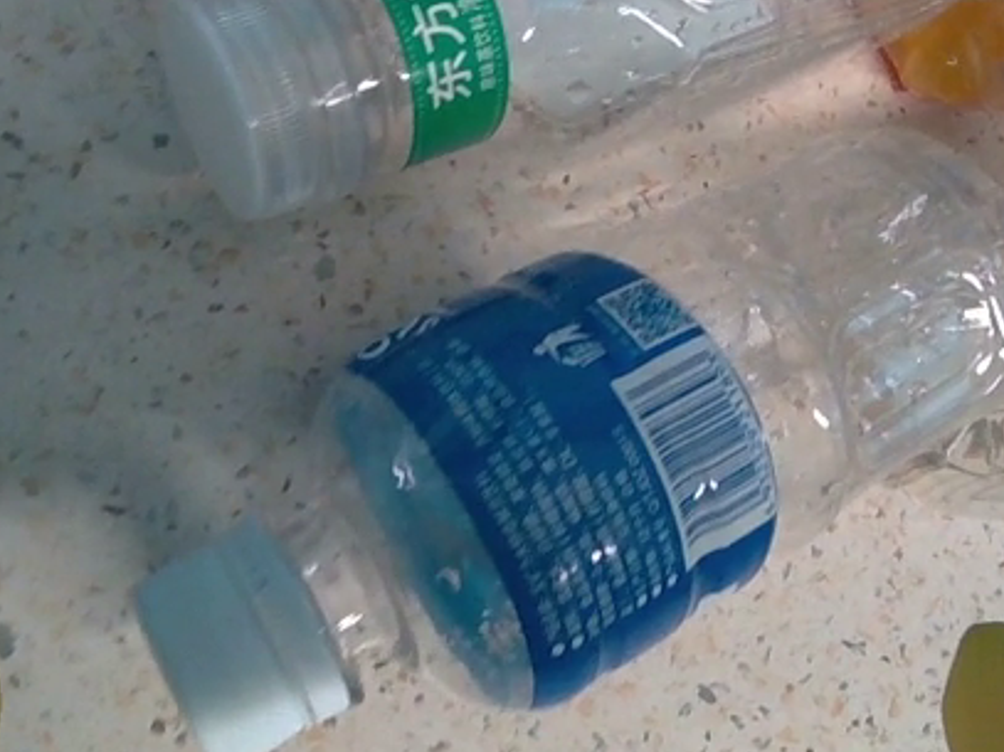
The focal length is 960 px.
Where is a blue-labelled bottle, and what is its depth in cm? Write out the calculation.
Pixel: (578, 452)
Opposite edges: (501, 281), (687, 615)
Size in the image = sqrt((687 - 501)^2 + (615 - 281)^2) = 382 px
Physical size: about 5.6 cm
Distance = focal length * physical size / size in the image = 960 * 5.6 / 382 = 14.1 cm
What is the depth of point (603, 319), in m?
0.138
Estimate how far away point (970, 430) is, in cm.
18.6
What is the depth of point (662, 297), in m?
0.140
